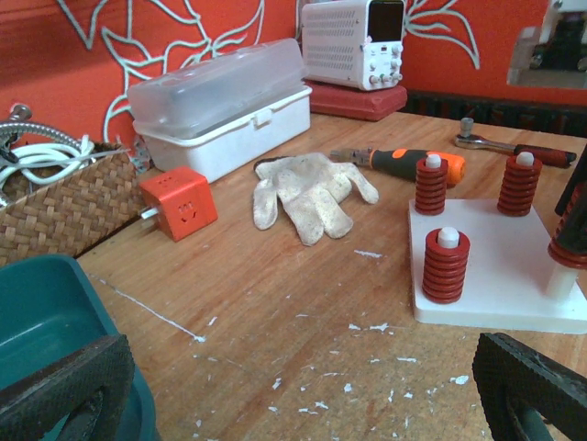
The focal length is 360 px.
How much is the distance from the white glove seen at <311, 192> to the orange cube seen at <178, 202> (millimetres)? It comes to 147 millimetres.
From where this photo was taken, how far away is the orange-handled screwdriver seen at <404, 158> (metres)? Estimated at 0.444 metres.
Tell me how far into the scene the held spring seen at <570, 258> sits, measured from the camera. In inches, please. It's roughly 8.9 inches from the lens.
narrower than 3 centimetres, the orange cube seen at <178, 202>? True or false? False
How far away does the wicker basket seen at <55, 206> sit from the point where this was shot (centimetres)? Around 36.3 centimetres.
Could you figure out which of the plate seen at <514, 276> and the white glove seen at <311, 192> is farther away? Probably the white glove.
